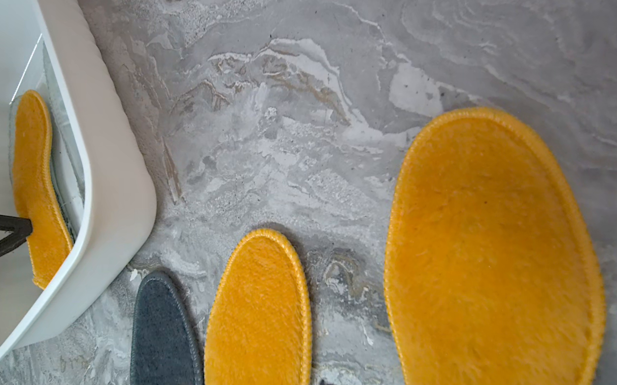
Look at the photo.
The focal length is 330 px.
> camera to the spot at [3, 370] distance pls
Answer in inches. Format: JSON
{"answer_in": 14.8}
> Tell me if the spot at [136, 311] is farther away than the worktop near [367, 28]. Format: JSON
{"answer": true}
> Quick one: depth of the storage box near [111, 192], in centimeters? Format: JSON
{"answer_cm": 20.9}
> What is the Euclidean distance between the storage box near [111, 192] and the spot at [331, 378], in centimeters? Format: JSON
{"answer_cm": 18.1}
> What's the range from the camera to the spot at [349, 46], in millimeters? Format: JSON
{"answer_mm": 208}
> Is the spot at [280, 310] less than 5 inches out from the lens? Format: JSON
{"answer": false}
